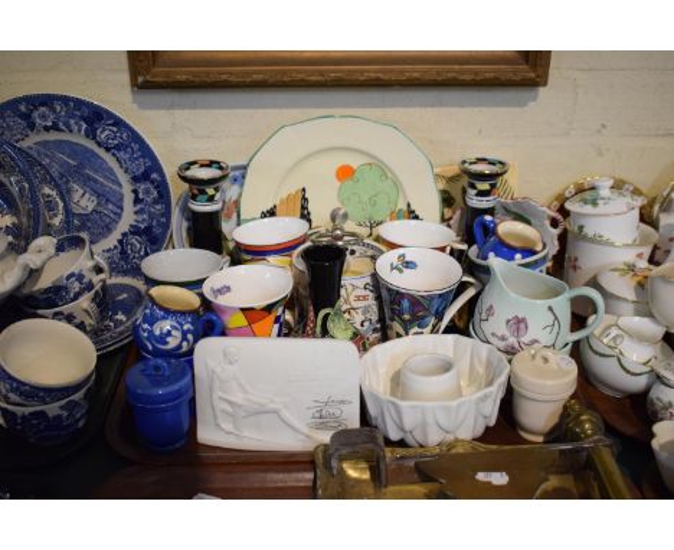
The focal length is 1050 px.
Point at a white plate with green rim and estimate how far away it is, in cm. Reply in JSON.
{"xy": [340, 174], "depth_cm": 147.7}
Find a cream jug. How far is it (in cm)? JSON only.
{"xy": [529, 310], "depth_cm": 125.6}
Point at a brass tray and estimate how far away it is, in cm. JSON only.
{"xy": [475, 467], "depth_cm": 117.4}
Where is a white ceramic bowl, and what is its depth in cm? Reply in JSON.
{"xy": [434, 413], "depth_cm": 117.7}
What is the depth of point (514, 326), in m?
1.265
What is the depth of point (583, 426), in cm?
119.9
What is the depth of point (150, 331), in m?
1.250
